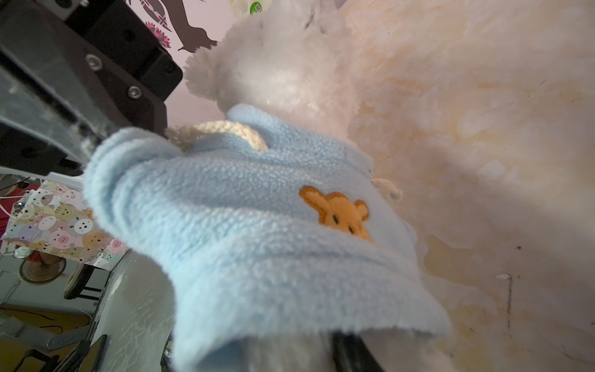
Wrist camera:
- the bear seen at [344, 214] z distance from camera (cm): 8
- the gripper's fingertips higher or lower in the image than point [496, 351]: higher
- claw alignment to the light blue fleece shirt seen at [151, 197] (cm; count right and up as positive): -4, +5
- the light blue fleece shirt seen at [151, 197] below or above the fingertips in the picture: above
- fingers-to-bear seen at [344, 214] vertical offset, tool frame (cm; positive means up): +4
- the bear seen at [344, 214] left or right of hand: right
